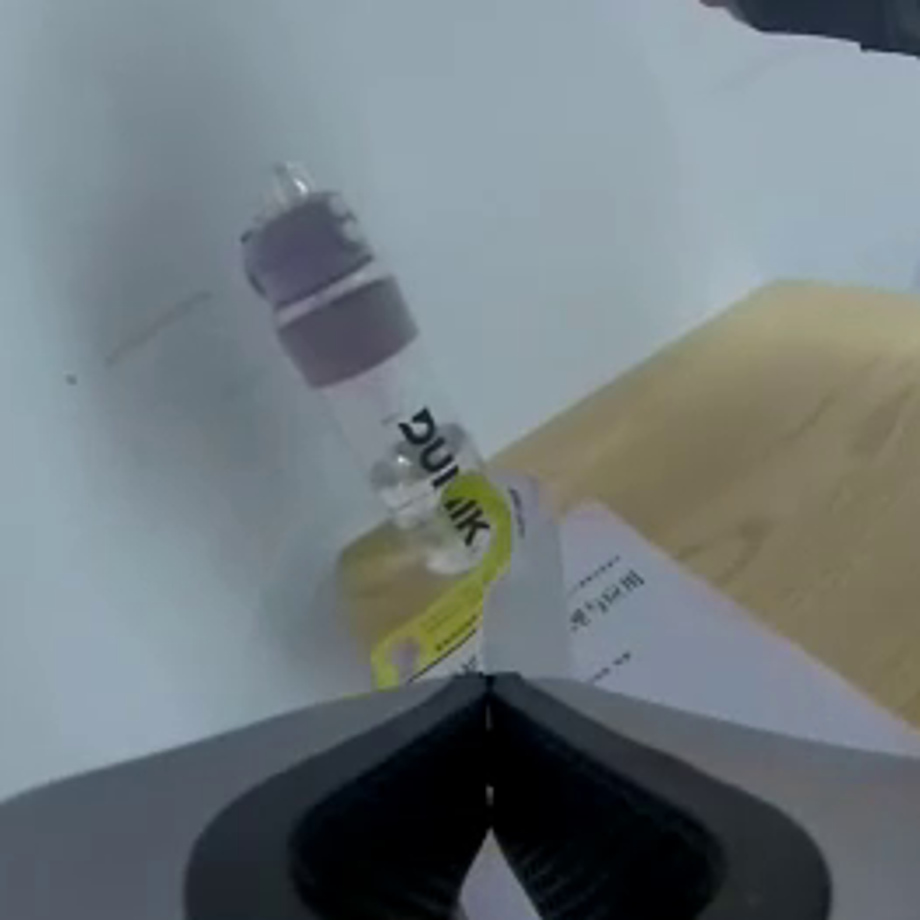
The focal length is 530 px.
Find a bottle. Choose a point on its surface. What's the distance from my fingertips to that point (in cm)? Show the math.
Where the fingertips would meet: at (516, 660), depth ≈ 11.0 cm
Bottle: at (309, 260), depth ≈ 29.3 cm
Forward = object depth - fingertip depth = 29.3 - 11.0 = 18.3 cm
Right of the fingertips ≈ -10.7 cm
Down from the fingertips ≈ -14.5 cm
Distance = sqrt(forward^2 + right^2 + down^2) = sqrt(18.3^2 + (-10.7)^2 + (-14.5)^2) = 25.7 cm
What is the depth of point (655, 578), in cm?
30.0
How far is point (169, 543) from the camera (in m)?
0.422
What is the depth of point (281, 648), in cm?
48.6
